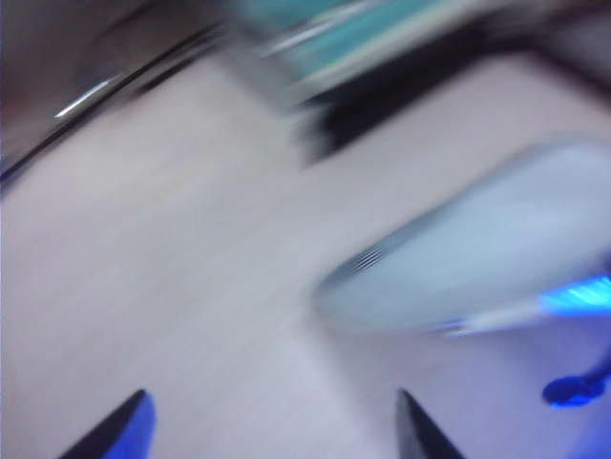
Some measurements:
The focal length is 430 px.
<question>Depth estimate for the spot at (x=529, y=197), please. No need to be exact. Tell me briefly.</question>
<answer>412 mm, roughly.</answer>
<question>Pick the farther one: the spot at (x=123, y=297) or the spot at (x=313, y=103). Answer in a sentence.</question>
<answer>It's the spot at (x=313, y=103).</answer>
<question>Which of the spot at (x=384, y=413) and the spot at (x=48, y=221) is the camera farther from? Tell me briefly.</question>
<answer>Probably the spot at (x=48, y=221).</answer>
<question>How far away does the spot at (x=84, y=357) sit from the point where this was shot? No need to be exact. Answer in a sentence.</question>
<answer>It's 345 mm away.</answer>
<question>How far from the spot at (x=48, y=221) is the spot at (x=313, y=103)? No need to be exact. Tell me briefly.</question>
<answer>approx 285 mm</answer>
